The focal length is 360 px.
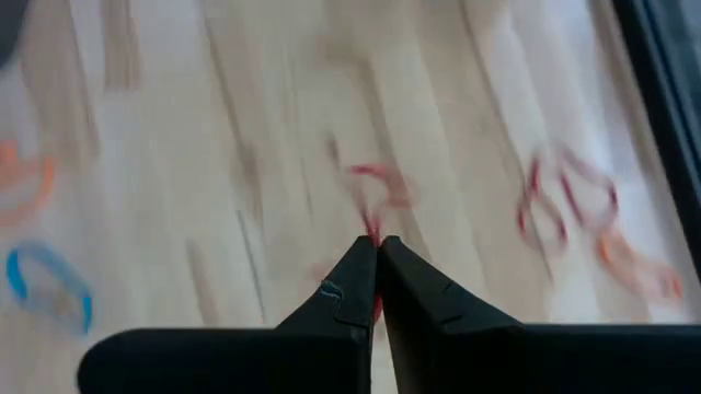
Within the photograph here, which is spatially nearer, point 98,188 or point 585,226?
point 98,188

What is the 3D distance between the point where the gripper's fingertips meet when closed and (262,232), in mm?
182

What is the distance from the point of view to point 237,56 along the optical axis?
0.284m

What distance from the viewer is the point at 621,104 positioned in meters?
0.309

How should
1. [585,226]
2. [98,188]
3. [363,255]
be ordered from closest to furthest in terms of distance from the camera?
[363,255]
[98,188]
[585,226]

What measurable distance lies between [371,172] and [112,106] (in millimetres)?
207

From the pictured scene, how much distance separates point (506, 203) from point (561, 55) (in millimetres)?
141

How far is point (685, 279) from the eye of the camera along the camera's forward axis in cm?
30.0

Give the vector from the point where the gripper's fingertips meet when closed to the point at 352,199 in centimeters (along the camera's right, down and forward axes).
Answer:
(-0.7, -1.4, 17.3)

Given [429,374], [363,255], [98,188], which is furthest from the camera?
[98,188]

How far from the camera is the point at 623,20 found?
31.1 centimetres

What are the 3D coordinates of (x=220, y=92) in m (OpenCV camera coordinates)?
(-0.100, -0.080, 0.280)

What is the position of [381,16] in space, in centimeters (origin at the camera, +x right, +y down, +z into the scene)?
(2.8, -14.9, 29.7)

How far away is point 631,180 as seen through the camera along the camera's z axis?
11.96 inches

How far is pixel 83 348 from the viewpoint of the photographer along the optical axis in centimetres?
25.5

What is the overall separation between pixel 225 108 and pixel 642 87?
357 mm

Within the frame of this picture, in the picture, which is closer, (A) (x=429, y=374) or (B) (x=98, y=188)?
(A) (x=429, y=374)

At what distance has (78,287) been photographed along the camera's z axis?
25.9cm

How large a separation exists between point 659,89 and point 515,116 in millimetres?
123

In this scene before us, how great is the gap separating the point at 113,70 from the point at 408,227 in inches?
10.27

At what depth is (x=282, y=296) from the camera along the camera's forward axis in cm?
27.1

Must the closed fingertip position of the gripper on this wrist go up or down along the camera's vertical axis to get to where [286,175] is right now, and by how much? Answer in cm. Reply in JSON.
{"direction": "up", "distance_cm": 3.3}

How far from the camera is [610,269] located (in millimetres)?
295

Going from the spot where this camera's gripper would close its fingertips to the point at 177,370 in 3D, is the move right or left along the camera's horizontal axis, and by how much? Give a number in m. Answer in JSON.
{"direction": "left", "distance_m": 0.027}

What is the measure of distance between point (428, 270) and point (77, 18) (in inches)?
13.33

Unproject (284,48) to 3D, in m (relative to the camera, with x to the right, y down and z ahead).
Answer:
(-0.051, -0.118, 0.288)

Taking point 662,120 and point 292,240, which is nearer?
point 292,240
